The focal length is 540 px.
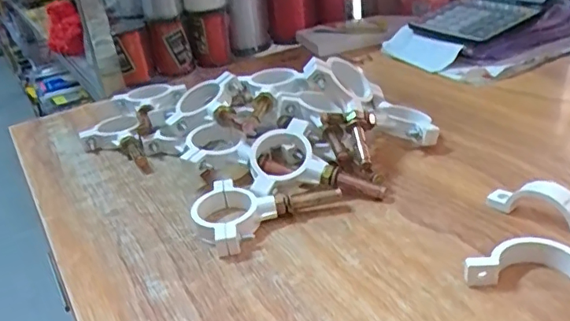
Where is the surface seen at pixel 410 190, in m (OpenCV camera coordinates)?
(0.110, 0.026, 0.472)

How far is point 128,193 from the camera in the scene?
52.2cm

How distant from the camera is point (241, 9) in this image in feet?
2.85

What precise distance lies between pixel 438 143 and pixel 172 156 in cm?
27.8

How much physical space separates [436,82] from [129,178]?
40.3 centimetres

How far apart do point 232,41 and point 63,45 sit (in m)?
0.39

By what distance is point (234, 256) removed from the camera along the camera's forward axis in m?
0.42

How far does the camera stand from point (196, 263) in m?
0.42

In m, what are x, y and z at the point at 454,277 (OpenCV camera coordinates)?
(0.117, 0.081, 0.373)

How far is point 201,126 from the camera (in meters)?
0.55

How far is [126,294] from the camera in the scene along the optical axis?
0.39 metres

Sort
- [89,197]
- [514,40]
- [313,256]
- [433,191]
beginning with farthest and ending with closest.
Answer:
[514,40], [89,197], [433,191], [313,256]

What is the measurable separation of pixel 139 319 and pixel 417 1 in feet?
2.39

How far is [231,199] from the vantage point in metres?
0.48

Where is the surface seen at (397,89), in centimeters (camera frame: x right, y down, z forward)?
(14.6, -9.2, 69.5)

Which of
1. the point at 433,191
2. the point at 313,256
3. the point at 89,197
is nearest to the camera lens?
the point at 313,256

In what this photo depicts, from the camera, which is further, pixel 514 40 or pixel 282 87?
pixel 514 40

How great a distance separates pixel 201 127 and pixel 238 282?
0.677 ft

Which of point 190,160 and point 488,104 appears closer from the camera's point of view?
point 190,160

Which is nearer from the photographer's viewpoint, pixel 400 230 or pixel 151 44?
pixel 400 230

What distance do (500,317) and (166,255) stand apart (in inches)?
9.76

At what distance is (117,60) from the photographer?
820 mm

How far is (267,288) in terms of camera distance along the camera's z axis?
1.263 ft
